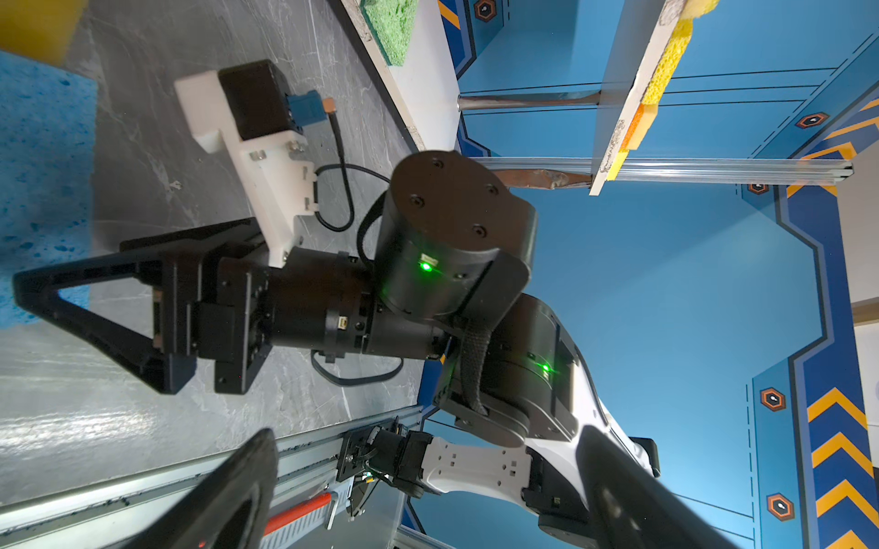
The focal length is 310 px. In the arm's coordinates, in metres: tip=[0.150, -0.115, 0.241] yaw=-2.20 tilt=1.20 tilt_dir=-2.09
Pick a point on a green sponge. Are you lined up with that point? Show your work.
Green sponge: pixel (398, 21)
Spot straight below the gripper: (148, 351)
Error right in the picture ≈ 0.308 m
Error up in the picture ≈ 0.202 m
Picture right, in the arm's axes = (cos(yaw), sin(yaw)) = (cos(-2.20), sin(-2.20)) = (-0.589, -0.808)
Picture up, in the arm's axes = (-sin(yaw), cos(yaw)) = (0.808, -0.589)
Move = error right * picture right + error up * picture up = 0.308 * (-0.589, -0.808) + 0.202 * (0.808, -0.589) = (-0.018, -0.368) m
Goal = tip + move = (0.150, -0.115) + (-0.018, -0.368) = (0.132, -0.483) m
Length of the move = sqrt((-0.018)^2 + (-0.368)^2) = 0.368 m
Lined up (within 0.02 m)? 0.368 >= 0.02, so no
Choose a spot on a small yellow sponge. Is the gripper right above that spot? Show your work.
Small yellow sponge: pixel (679, 40)
Spot straight below the gripper: (148, 351)
Error right in the picture ≈ 0.312 m
Error up in the picture ≈ 0.163 m
Picture right, in the arm's axes = (cos(yaw), sin(yaw)) = (cos(-2.20), sin(-2.20)) = (-0.589, -0.808)
Picture up, in the arm's axes = (-sin(yaw), cos(yaw)) = (0.808, -0.589)
Move = error right * picture right + error up * picture up = 0.312 * (-0.589, -0.808) + 0.163 * (0.808, -0.589) = (-0.052, -0.348) m
Goal = tip + move = (0.150, -0.115) + (-0.052, -0.348) = (0.098, -0.463) m
Length of the move = sqrt((-0.052)^2 + (-0.348)^2) = 0.352 m
Lined up (within 0.02 m)? 0.352 >= 0.02, so no
